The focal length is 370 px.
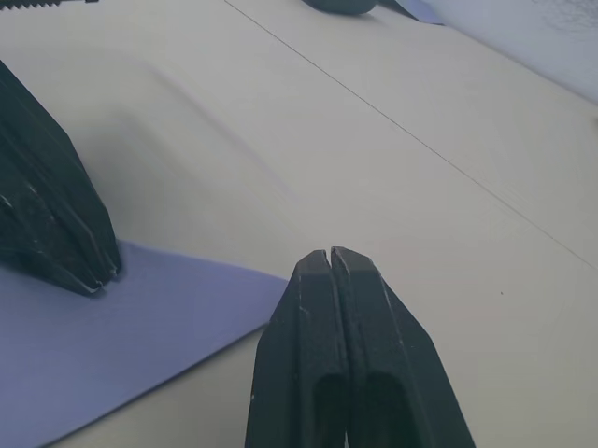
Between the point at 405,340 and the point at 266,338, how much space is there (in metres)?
0.024

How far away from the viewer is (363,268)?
0.251 ft

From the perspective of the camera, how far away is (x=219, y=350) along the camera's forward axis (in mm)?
99

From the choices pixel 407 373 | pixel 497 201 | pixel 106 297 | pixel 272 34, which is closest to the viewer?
pixel 407 373

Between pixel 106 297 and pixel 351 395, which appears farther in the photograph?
pixel 106 297

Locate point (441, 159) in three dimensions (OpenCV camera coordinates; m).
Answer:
(0.102, -0.045, 0.262)

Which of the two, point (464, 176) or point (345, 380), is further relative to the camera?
point (464, 176)

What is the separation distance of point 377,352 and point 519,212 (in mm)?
226

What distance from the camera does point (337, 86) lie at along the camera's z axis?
304 millimetres

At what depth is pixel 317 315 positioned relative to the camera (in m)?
0.066

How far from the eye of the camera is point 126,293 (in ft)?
0.341

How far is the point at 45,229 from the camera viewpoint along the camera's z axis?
3.46 inches

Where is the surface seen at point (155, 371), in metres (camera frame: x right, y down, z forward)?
(-0.037, 0.038, 0.092)

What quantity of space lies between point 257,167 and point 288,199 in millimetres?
27

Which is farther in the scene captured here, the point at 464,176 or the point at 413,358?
the point at 464,176

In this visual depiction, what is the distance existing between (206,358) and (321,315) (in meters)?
0.048

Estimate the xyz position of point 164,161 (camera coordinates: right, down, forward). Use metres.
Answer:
(-0.063, -0.028, 0.170)

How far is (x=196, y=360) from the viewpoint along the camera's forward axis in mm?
96

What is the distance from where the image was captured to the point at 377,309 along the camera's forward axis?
2.67 inches

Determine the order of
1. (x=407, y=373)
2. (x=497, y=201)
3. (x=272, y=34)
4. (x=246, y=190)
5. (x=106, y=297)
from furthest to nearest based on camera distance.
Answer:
1. (x=272, y=34)
2. (x=497, y=201)
3. (x=246, y=190)
4. (x=106, y=297)
5. (x=407, y=373)

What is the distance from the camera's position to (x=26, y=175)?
8.5cm

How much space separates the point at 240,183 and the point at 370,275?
4.37 inches

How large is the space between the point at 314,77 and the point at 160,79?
130 mm
